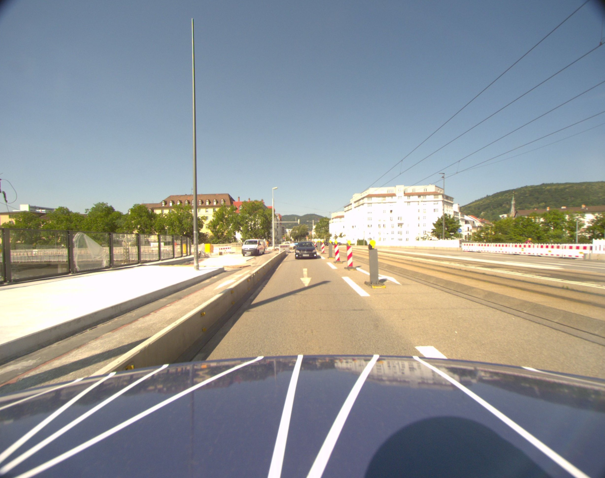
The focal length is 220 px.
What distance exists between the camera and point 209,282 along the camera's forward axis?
9.76 meters

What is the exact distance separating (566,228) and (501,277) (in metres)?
85.0

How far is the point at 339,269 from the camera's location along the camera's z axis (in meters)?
12.1

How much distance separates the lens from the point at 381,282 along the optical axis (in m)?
8.45

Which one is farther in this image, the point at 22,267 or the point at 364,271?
the point at 22,267

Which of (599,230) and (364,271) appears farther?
(599,230)

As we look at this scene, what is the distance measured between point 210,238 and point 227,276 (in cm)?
7409

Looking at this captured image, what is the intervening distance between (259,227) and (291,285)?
70990 millimetres

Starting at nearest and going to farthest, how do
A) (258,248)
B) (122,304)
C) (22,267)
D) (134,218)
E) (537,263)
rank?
1. (122,304)
2. (537,263)
3. (258,248)
4. (22,267)
5. (134,218)

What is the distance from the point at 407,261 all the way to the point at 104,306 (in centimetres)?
1399

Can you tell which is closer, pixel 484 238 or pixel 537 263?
pixel 537 263

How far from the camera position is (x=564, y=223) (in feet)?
205

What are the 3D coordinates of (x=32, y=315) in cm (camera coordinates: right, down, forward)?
(-582, 164, 472)

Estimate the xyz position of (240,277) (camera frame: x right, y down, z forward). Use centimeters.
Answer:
(-293, 182, 1042)

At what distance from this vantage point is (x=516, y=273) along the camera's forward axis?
29.5 feet

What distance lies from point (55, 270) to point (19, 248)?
2166cm

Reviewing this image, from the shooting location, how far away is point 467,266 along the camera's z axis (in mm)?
11321

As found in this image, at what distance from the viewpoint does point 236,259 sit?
21977mm

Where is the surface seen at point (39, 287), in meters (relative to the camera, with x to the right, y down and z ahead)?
(-8.70, 1.61, 7.27)

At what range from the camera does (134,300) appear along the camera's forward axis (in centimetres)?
600

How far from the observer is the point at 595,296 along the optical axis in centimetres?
540

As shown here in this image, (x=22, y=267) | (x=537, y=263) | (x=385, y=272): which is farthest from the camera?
(x=22, y=267)

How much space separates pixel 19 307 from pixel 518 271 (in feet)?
53.8
